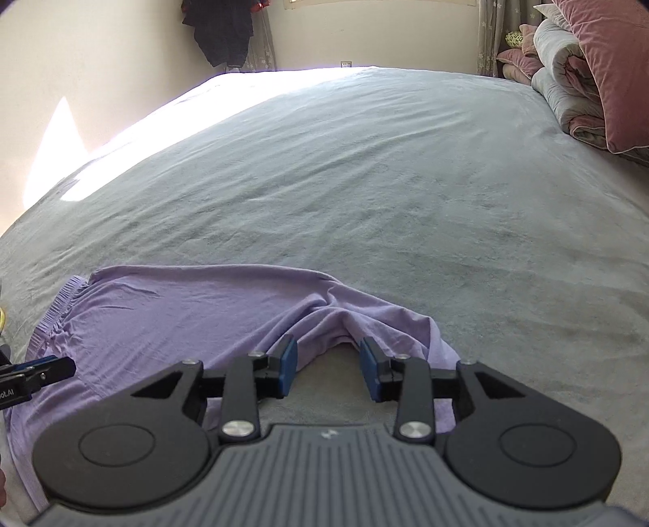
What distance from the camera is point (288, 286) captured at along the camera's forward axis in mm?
281

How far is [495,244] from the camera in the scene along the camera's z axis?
11.46 inches

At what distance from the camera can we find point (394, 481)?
41mm

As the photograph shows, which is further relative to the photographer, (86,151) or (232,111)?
(86,151)

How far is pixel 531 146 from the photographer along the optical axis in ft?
1.49

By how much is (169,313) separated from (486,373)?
284 millimetres

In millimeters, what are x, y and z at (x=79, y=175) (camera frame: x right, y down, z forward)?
(-765, -291, 664)

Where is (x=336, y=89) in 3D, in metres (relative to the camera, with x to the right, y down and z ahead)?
(0.028, -0.546, 0.802)

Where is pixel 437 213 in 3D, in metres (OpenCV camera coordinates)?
(0.130, -0.067, 0.337)

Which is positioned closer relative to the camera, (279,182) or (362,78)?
(279,182)

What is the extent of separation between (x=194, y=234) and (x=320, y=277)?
0.19m

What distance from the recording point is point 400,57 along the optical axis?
176.7 centimetres

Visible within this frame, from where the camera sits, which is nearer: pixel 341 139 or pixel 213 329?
pixel 213 329

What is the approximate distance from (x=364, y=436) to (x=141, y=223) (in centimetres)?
46.8

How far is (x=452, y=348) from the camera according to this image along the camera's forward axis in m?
0.22

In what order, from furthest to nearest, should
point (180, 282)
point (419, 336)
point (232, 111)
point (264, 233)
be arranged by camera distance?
point (232, 111)
point (264, 233)
point (180, 282)
point (419, 336)

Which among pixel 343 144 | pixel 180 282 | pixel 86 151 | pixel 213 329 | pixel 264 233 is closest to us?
pixel 213 329

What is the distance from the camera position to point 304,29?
1.80 meters

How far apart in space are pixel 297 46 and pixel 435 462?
262.2cm

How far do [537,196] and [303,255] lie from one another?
337 mm

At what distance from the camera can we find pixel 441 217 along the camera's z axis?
13.04 inches

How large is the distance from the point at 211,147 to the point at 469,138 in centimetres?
52.0

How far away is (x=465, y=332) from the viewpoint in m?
0.23
